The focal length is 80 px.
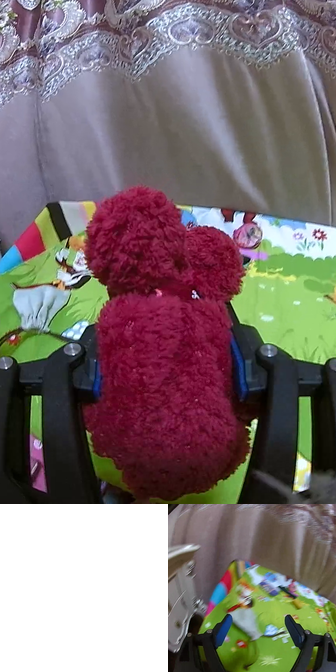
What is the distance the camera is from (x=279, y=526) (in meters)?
0.369

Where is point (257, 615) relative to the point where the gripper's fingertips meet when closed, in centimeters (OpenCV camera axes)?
(1.2, 6.4, 16.8)

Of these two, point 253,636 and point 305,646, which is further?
point 253,636

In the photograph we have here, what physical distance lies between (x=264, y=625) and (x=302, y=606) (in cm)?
34.9

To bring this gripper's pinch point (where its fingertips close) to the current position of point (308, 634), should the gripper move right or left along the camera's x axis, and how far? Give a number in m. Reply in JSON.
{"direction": "right", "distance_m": 0.047}

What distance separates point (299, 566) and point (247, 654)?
624mm

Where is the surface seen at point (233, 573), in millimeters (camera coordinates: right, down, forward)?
(-75, -61, 318)

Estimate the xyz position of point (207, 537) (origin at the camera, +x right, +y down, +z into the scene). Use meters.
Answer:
(-0.283, -0.316, 0.370)

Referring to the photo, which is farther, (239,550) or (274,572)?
(274,572)

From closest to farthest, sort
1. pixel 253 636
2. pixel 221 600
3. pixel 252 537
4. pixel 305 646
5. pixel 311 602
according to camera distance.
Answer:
pixel 305 646, pixel 253 636, pixel 221 600, pixel 252 537, pixel 311 602

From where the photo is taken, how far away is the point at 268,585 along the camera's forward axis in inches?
19.54

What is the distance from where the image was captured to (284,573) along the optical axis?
593mm

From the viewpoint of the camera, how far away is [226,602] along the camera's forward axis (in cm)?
24.8

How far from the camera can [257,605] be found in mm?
345

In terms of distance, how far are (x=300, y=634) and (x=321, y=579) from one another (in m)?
0.744

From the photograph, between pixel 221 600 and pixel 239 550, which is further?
pixel 239 550

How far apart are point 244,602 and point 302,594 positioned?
0.518 meters

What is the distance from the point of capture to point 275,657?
162 mm

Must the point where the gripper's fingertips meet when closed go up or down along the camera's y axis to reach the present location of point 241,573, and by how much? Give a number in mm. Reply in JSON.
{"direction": "up", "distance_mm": 117}

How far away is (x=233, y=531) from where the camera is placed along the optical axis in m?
0.376

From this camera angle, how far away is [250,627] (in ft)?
0.679

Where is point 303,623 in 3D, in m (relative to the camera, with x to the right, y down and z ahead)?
(0.258, 0.175, 0.310)

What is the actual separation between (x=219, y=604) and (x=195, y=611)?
33.8 cm

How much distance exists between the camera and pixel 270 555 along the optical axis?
0.526 m

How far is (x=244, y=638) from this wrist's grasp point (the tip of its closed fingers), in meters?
0.128

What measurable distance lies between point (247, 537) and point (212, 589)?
48.7 cm

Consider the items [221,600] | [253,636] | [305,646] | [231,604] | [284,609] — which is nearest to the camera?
[305,646]
